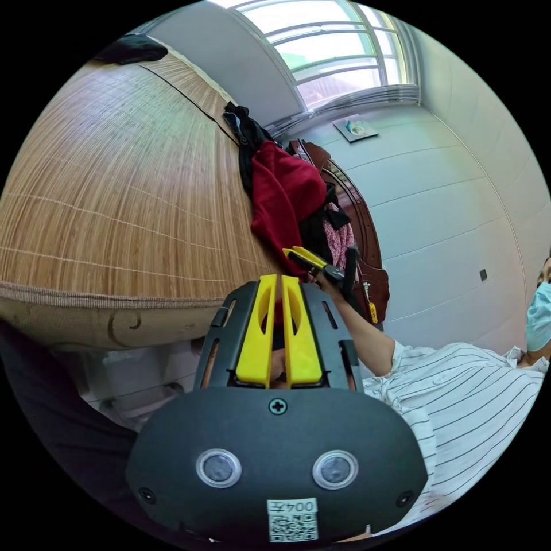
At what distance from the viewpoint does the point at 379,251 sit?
1237 millimetres

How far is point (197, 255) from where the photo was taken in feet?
0.84

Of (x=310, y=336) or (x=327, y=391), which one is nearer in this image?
(x=327, y=391)

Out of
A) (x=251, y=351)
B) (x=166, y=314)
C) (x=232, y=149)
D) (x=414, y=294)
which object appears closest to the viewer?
(x=251, y=351)

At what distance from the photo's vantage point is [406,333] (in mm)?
1125

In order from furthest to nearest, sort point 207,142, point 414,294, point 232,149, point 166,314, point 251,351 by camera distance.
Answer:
point 414,294 > point 232,149 > point 207,142 > point 166,314 > point 251,351

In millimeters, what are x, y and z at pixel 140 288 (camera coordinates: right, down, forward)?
(-164, 9, 153)

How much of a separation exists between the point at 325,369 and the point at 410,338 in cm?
163.5

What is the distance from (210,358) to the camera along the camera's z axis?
6.8cm

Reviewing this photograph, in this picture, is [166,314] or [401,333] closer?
[166,314]

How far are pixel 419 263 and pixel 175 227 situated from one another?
1.70 meters

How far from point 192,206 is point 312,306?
0.30 metres

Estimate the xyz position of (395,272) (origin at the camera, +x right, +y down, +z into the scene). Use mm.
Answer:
(1060, -78, 1226)

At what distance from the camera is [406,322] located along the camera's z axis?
1138 mm

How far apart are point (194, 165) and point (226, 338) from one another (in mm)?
414

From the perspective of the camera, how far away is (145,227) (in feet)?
0.57

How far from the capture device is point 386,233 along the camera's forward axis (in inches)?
50.48

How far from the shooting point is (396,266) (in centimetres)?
122.7

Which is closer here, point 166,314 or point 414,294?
point 166,314

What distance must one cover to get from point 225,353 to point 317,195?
0.69m

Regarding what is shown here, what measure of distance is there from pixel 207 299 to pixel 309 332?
0.21 m

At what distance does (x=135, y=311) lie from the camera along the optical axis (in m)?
0.14

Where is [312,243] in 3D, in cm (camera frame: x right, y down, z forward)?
(16.3, -17.4, 73.0)
